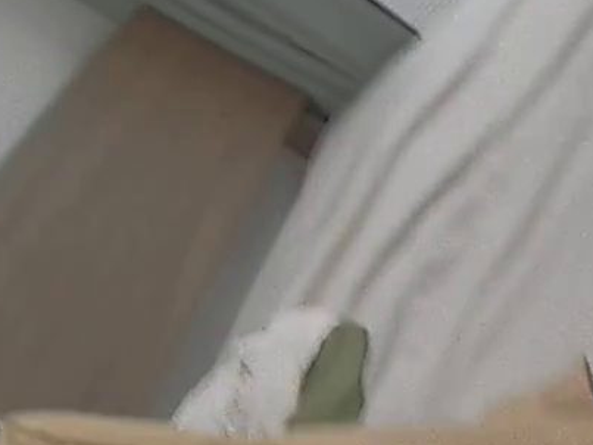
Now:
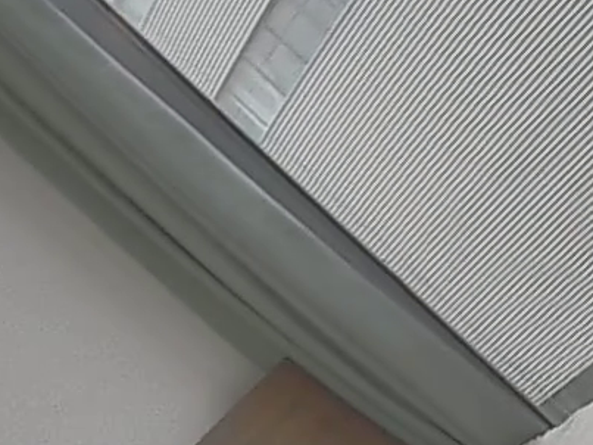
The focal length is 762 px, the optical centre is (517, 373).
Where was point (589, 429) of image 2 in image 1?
[453, 16]
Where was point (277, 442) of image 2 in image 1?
[138, 89]
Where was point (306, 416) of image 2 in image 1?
[170, 58]
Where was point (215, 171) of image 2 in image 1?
out of view
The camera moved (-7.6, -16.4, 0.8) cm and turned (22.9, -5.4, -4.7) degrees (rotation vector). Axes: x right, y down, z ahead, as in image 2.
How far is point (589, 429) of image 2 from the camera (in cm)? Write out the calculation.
In image 1: (453, 16)
Lens distortion: too large to triangulate
Estimated depth ≈ 130.6 cm
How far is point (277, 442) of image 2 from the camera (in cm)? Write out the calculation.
In image 1: (138, 89)
Lens distortion: too large to triangulate
Estimated depth ≈ 145.0 cm
